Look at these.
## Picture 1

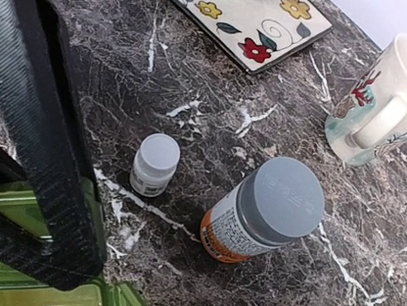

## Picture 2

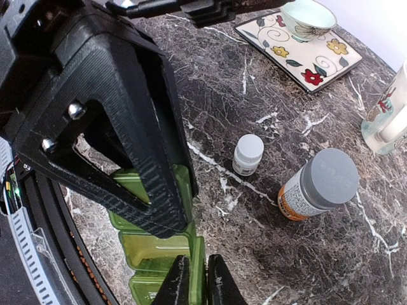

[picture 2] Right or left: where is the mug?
right
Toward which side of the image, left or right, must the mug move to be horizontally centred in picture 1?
left
